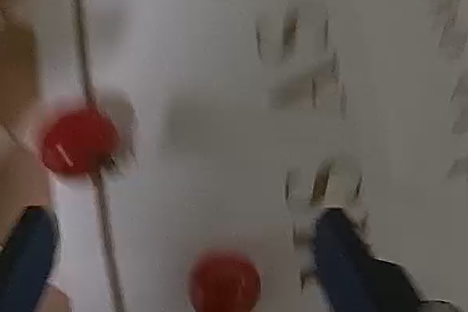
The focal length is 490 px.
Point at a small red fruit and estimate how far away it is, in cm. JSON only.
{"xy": [224, 286], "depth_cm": 16.0}
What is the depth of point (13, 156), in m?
0.21
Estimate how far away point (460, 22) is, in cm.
16.7
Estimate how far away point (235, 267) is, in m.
0.16
